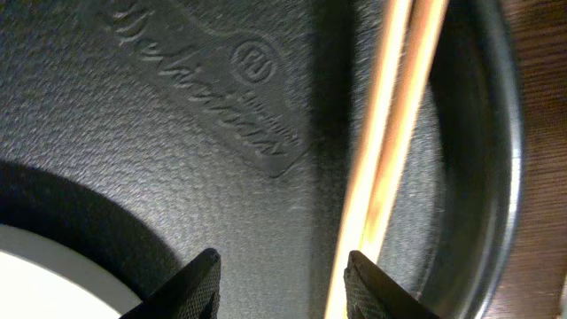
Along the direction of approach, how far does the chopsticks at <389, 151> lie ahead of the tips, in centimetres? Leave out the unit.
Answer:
2.2
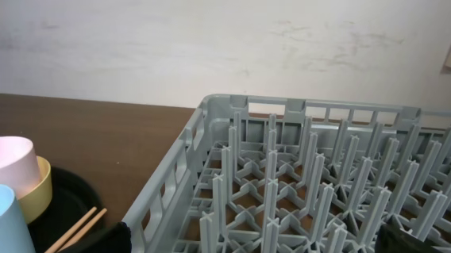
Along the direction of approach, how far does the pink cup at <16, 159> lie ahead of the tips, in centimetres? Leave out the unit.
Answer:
17.4
